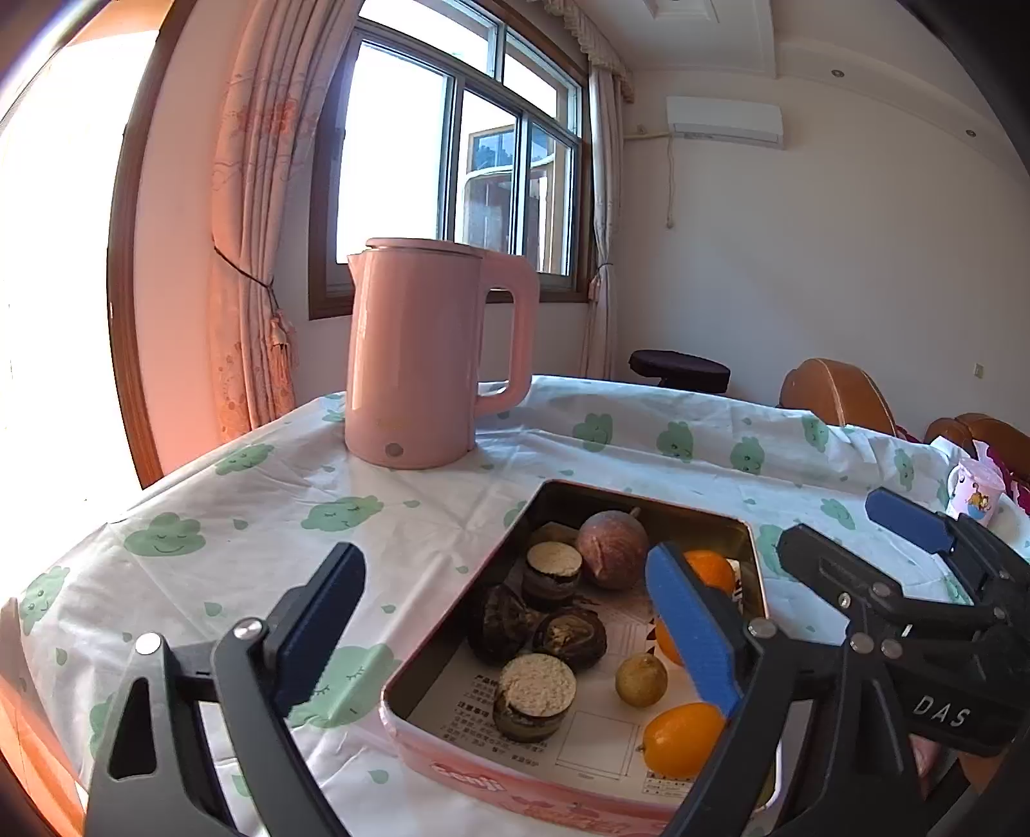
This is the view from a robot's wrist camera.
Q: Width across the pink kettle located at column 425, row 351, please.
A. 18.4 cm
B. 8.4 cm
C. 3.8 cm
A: A. 18.4 cm
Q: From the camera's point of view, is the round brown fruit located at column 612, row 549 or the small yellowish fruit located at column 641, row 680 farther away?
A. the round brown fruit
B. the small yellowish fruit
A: A. the round brown fruit
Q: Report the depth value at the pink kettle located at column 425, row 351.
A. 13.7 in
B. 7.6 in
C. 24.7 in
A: A. 13.7 in
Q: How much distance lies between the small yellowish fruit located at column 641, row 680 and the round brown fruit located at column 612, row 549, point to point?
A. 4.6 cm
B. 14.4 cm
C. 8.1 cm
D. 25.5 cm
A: C. 8.1 cm
